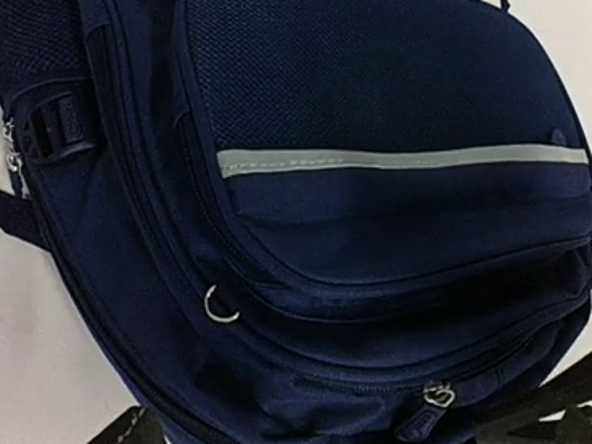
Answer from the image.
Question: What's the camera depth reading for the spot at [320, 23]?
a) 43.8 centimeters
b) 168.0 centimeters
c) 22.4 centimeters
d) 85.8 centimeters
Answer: c

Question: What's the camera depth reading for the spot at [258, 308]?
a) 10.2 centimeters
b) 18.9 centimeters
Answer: b

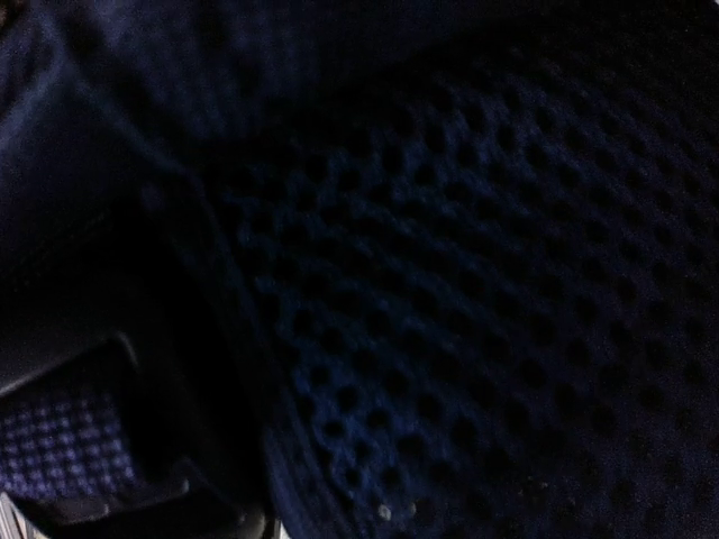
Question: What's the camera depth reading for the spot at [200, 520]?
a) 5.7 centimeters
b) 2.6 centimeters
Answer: a

